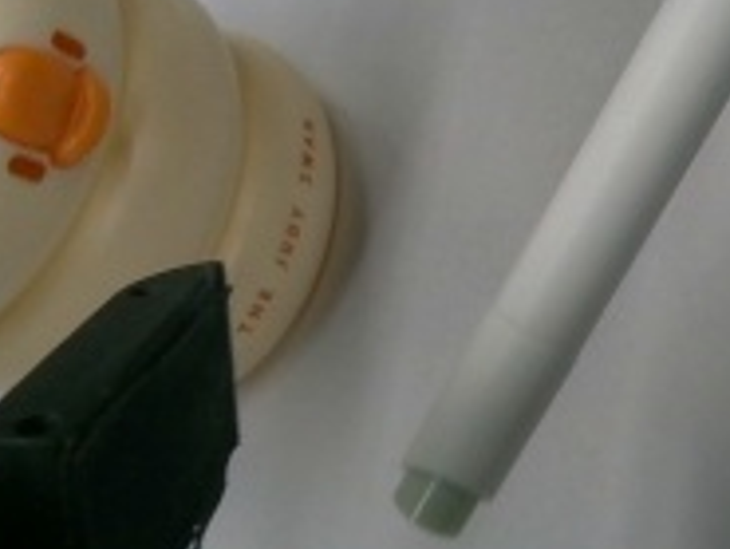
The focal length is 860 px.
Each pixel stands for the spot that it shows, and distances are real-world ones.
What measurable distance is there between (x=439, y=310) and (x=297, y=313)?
0.04 m

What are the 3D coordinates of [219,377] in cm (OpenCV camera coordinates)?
(-1.5, 1.1, 9.2)

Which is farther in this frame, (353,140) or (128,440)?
(353,140)

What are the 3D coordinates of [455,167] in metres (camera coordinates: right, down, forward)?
(0.022, -0.025, 0.202)

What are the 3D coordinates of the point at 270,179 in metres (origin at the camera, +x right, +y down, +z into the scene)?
(-0.020, -0.021, 0.195)

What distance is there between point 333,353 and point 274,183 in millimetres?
44

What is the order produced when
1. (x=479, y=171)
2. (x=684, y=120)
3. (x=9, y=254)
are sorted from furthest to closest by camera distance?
(x=479, y=171) → (x=9, y=254) → (x=684, y=120)

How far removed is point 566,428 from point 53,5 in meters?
0.12

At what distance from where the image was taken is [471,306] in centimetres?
18.9

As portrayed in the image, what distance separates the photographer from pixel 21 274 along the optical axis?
161 millimetres

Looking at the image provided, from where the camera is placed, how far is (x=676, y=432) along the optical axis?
154 millimetres

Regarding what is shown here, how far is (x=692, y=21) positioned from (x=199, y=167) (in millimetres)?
111

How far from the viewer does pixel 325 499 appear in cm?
19.9

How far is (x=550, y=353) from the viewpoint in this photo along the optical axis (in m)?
0.10

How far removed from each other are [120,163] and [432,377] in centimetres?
7.8

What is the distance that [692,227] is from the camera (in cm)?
16.2

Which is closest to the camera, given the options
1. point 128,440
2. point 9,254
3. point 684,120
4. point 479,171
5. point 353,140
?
point 128,440

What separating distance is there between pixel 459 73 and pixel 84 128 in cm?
9.5

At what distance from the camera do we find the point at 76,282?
17.1cm

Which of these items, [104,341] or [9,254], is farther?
[9,254]

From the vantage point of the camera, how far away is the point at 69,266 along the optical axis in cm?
16.8

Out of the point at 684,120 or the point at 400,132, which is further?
the point at 400,132

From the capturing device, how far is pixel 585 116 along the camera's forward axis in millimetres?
184
